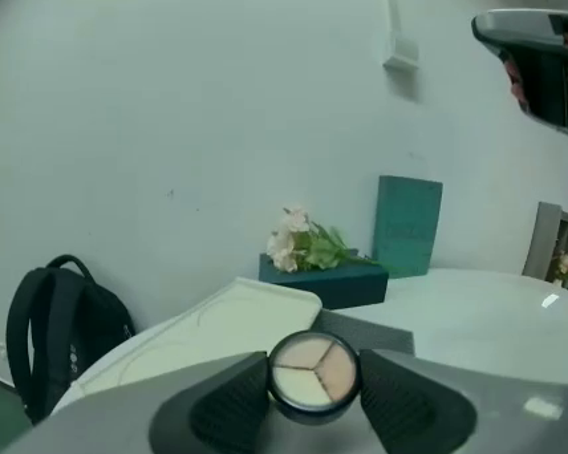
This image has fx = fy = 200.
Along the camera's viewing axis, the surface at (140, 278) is 429 mm out.
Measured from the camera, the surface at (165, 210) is 411 mm away.
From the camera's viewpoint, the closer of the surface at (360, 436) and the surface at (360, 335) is the surface at (360, 436).
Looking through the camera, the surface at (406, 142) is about 435 mm away.
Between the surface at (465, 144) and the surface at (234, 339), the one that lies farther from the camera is the surface at (465, 144).
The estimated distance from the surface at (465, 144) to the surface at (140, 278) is 963 mm.
